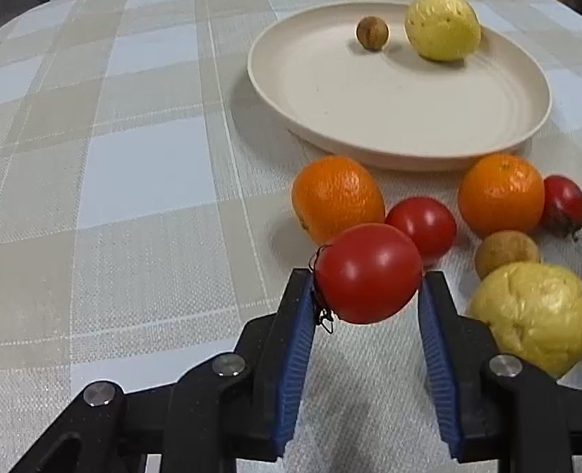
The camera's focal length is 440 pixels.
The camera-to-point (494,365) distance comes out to 7.5 cm.
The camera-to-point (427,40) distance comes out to 32.1 cm.
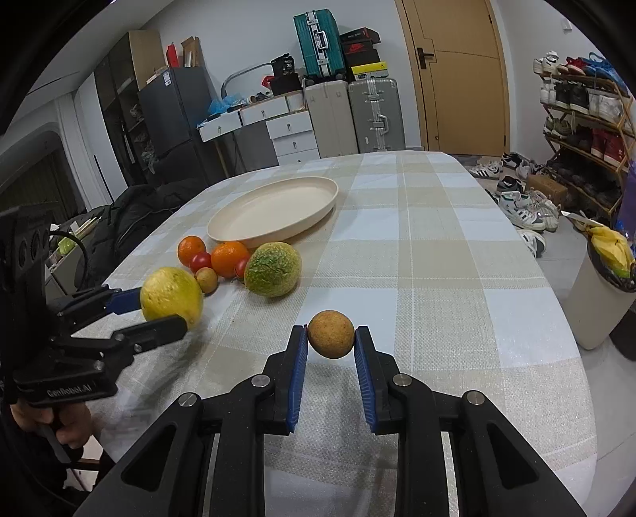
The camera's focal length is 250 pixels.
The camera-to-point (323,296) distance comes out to 21.2 cm.
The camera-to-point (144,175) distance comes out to 233.7 cm.
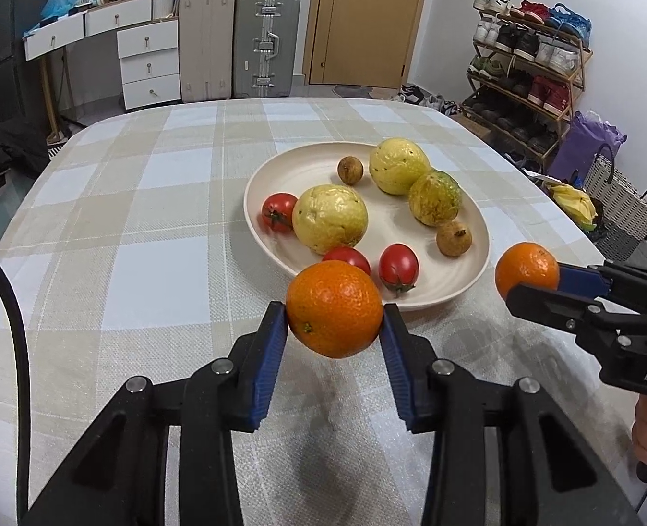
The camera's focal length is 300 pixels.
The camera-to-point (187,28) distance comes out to 121.5 cm.
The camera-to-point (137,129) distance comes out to 38.8 cm.
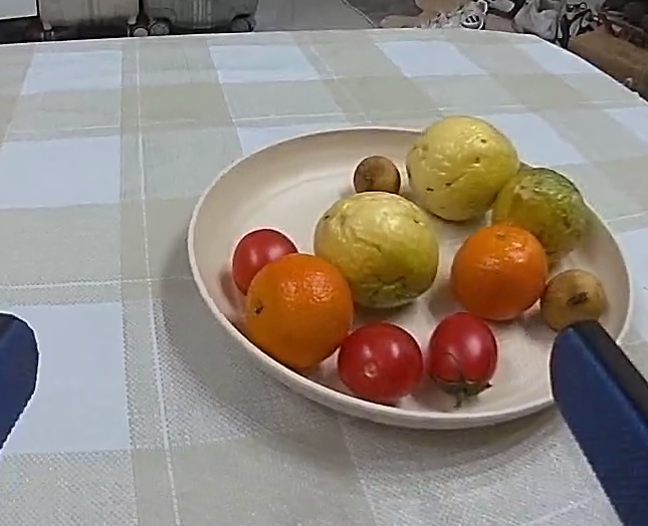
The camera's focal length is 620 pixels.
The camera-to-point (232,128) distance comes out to 45.8 cm.
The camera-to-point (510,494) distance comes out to 24.2 cm.
